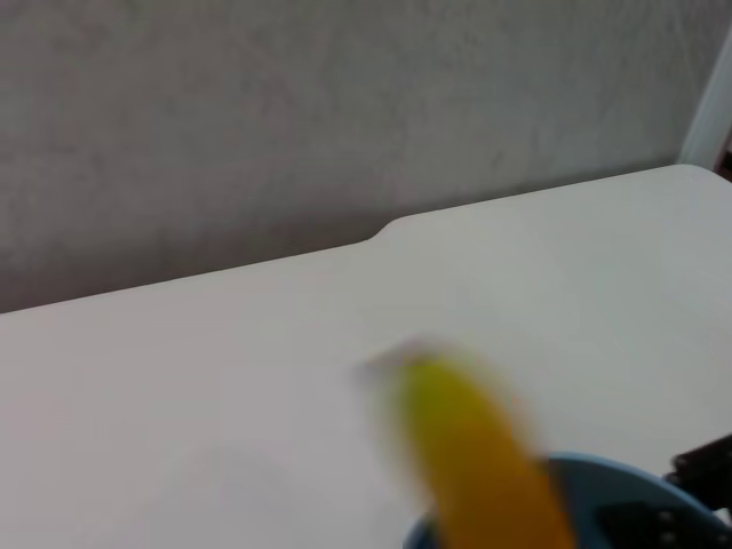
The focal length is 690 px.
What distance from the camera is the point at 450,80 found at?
55.6 centimetres

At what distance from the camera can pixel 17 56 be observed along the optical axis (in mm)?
415

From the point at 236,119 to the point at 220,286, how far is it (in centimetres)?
12.1

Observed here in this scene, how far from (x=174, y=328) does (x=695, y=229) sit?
47.9 cm

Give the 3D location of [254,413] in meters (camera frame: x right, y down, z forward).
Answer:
(-0.062, 0.081, 0.417)

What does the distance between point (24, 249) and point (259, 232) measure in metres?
0.173

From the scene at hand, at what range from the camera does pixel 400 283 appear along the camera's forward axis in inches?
21.09

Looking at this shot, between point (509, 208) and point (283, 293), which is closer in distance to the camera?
point (283, 293)

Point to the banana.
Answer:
(480,458)

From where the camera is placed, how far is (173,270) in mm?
560

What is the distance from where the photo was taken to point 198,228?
54.6 cm

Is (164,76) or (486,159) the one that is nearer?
(164,76)

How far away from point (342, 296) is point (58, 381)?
0.649 feet

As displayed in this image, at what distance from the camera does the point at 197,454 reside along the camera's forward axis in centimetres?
39.0

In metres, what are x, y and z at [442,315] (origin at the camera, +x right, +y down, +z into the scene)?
(0.061, 0.028, 0.510)

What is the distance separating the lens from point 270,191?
554mm

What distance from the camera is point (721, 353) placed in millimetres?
507

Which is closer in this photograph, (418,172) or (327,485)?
(327,485)
